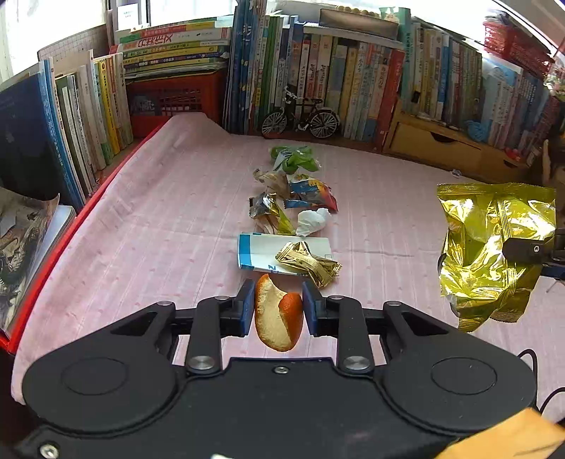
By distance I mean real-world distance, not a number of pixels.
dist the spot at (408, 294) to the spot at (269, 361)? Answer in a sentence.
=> The spot at (408, 294) and the spot at (269, 361) are 299 millimetres apart.
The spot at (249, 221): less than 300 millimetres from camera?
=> No.
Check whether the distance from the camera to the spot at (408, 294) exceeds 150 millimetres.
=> Yes.
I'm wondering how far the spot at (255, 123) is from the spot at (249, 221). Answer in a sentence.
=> From the spot at (249, 221) to the spot at (255, 123) it is 279 millimetres.
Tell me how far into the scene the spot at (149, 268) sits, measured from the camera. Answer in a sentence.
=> The photo places the spot at (149, 268) at a depth of 300 millimetres.
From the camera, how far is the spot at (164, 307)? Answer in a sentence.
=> Looking through the camera, the spot at (164, 307) is about 90 millimetres away.
